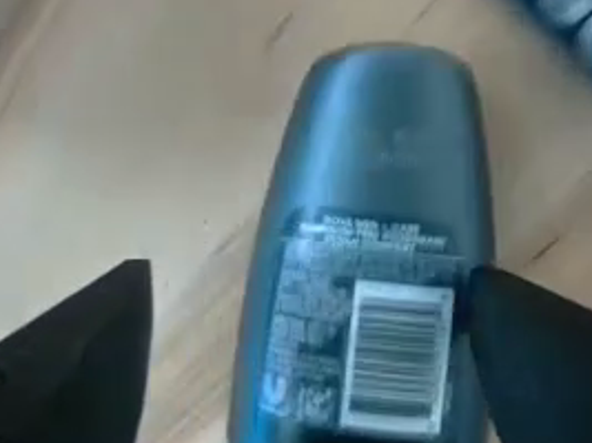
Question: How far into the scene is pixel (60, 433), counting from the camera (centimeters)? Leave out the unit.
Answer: 6.9

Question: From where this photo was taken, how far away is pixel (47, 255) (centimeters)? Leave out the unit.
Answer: 14.3

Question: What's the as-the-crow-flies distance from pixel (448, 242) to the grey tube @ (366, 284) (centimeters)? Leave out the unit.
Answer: 1.4

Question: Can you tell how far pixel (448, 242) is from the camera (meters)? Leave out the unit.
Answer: 0.112

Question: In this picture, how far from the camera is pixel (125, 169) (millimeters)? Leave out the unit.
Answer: 135

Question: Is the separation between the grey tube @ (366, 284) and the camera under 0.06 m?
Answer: No

